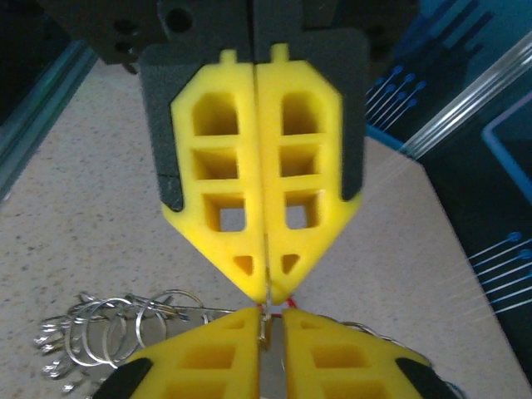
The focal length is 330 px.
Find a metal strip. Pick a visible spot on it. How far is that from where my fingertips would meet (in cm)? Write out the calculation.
Where the fingertips would meet: at (272, 323), depth ~ 9.3 cm
Metal strip: at (516, 61), depth ~ 67.0 cm
Forward = object depth - fingertip depth = 67.0 - 9.3 = 57.7 cm
Right of the fingertips ~ 51.7 cm
Down from the fingertips ~ -32.8 cm
Distance = sqrt(forward**2 + right**2 + down**2) = sqrt(57.7**2 + 51.7**2 + (-32.8)**2) = 84.1 cm
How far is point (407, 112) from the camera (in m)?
0.788
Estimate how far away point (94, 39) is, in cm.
8.9
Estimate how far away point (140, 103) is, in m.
0.403
